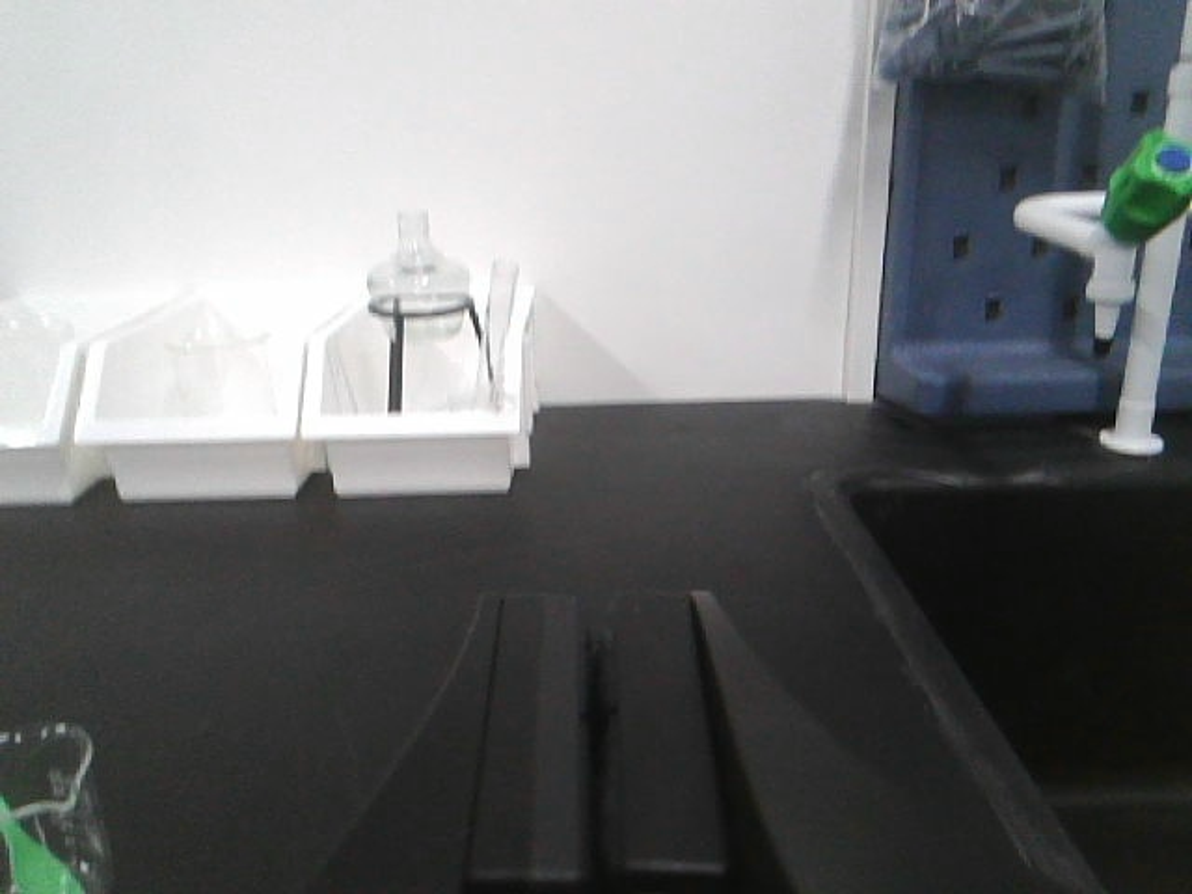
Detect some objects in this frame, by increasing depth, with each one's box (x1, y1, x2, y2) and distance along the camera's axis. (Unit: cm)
white lab faucet: [1015, 0, 1192, 456], 59.0 cm
white plastic tray: [302, 283, 536, 497], 66.4 cm
white plastic tray: [0, 341, 106, 505], 67.2 cm
white plastic tray: [74, 289, 324, 501], 68.0 cm
clear glass bottle: [367, 210, 469, 335], 68.7 cm
clear plastic bag: [877, 0, 1106, 97], 69.7 cm
black sink: [836, 477, 1192, 894], 70.0 cm
blue pegboard: [877, 0, 1192, 415], 83.5 cm

